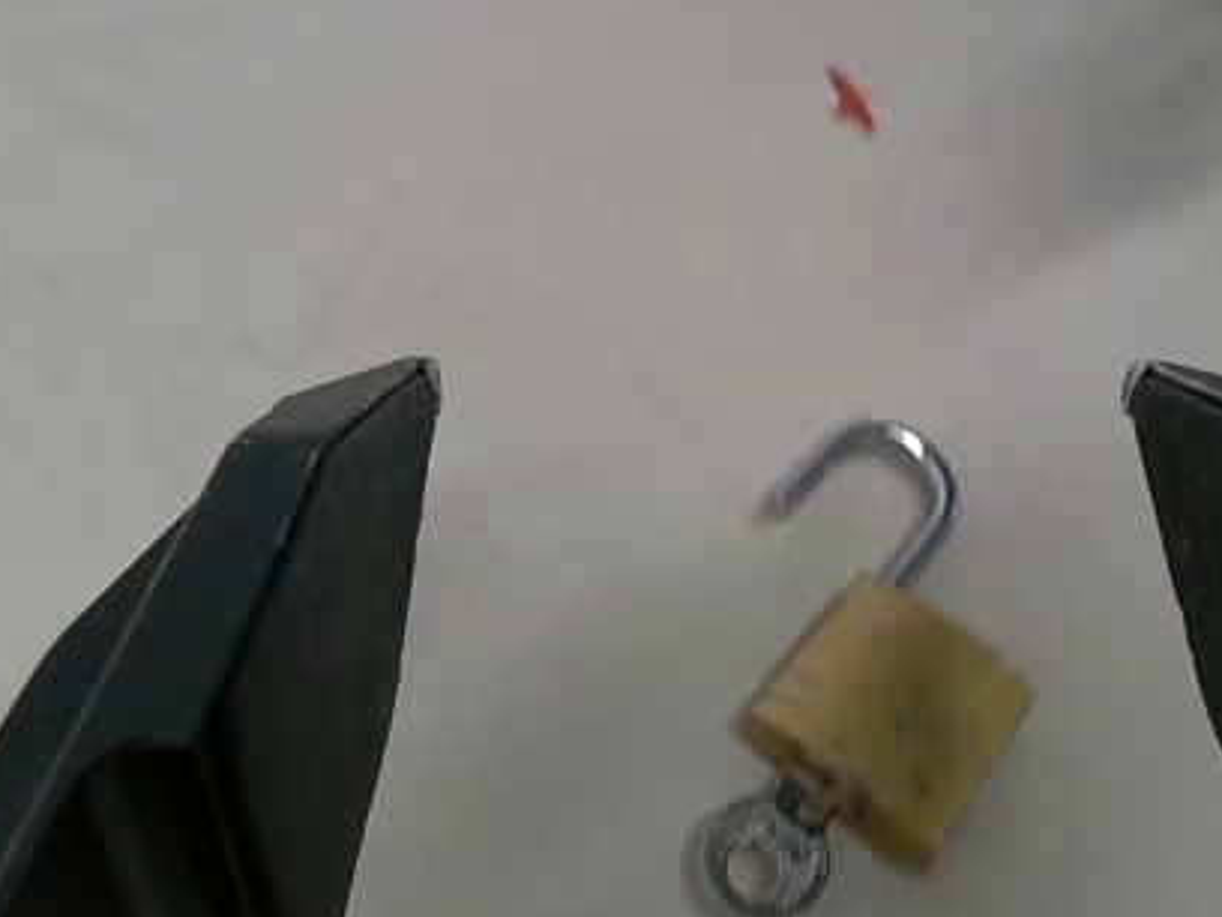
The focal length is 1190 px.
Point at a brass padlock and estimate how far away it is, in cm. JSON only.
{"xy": [882, 720], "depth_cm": 12.1}
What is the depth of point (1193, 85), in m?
0.207
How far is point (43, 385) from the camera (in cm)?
12.9
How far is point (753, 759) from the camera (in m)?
0.119
